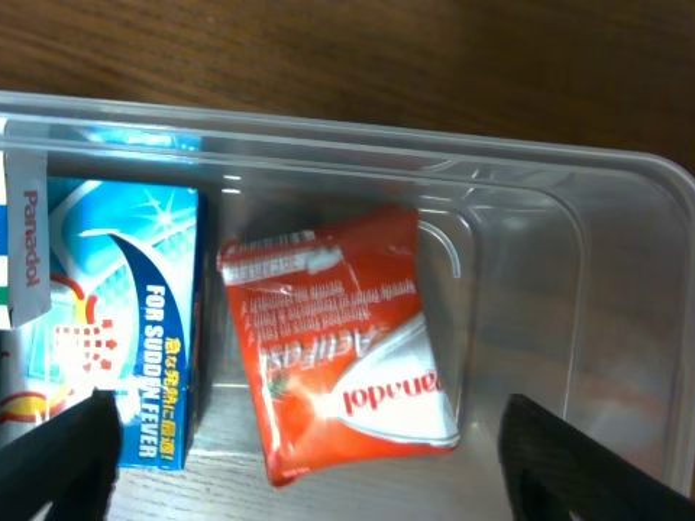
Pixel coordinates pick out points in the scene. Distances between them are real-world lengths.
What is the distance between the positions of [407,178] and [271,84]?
68mm

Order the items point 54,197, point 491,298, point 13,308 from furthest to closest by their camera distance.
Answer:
1. point 491,298
2. point 54,197
3. point 13,308

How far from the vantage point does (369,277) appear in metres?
0.155

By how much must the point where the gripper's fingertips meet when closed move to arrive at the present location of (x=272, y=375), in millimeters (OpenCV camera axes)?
(-17, 3, 58)

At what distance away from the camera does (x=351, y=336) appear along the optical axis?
0.155 m

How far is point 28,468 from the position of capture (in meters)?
0.061

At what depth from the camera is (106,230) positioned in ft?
0.493

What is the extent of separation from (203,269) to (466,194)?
4.45 inches

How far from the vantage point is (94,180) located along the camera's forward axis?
0.148m

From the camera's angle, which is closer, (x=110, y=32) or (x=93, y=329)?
(x=93, y=329)

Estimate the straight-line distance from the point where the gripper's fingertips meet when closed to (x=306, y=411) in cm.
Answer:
6.0

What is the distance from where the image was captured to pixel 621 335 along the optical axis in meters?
0.219

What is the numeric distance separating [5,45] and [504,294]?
22.9 cm

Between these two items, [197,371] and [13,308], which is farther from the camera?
[197,371]

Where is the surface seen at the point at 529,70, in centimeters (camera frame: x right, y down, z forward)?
(7.6, -8.0, 20.3)

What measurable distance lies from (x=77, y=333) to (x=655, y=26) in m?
0.262

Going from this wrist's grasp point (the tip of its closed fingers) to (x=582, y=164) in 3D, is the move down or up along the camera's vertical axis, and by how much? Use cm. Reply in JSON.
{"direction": "up", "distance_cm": 5.5}

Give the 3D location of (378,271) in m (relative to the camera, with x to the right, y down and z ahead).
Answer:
(0.010, 0.004, 0.156)

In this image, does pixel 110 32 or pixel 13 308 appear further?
pixel 110 32

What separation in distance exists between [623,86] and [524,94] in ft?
0.144

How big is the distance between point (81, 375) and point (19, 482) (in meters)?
0.107

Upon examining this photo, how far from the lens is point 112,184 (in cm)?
14.9

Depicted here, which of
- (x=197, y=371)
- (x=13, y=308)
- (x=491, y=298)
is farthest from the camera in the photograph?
(x=491, y=298)

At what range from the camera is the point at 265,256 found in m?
0.152

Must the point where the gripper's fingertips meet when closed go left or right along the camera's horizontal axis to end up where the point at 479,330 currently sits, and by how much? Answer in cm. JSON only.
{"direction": "right", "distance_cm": 6.5}

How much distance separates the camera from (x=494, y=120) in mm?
203

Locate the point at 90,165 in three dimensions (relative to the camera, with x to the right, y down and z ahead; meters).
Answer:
(-0.103, -0.038, 0.180)
